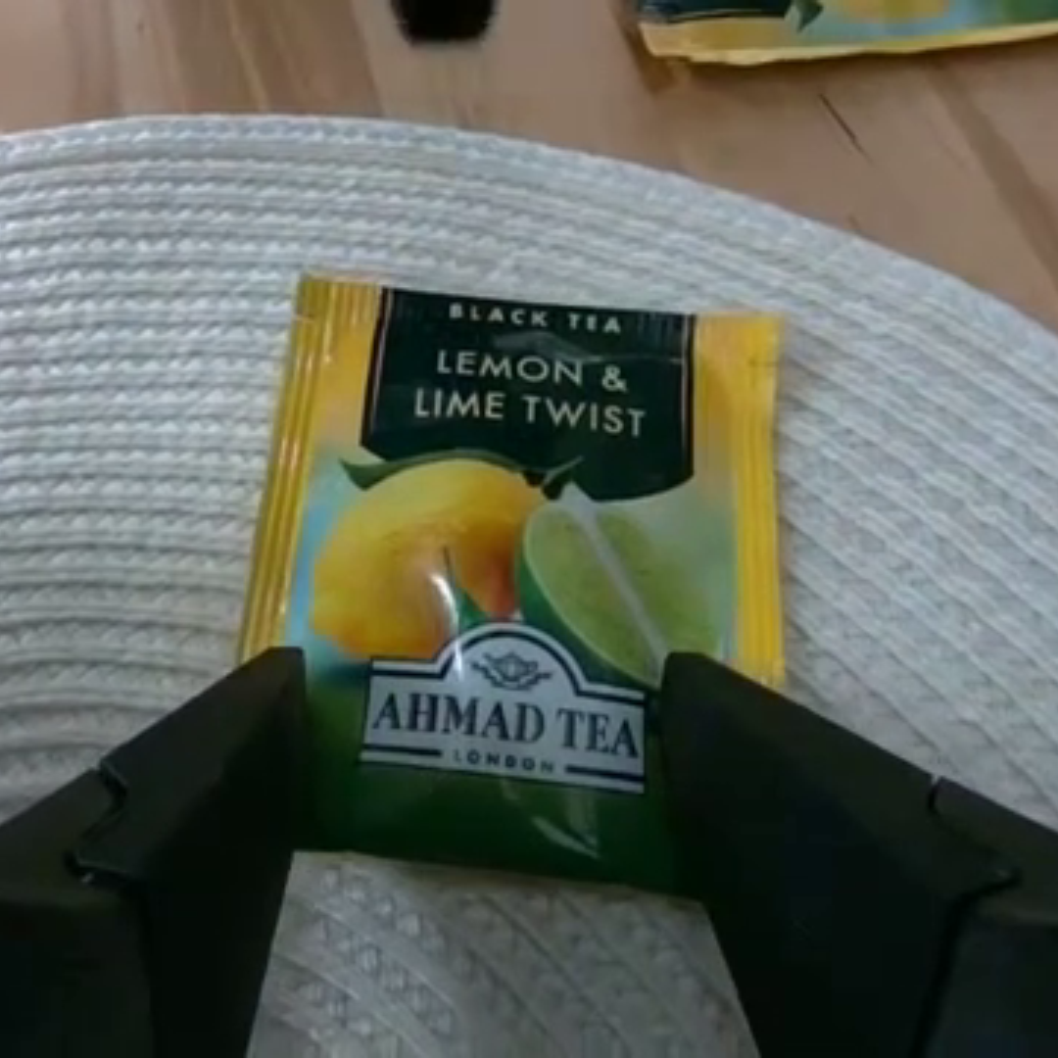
The breadth of the lemon-lime packet seen at (515, 518) is about 6.1 cm.
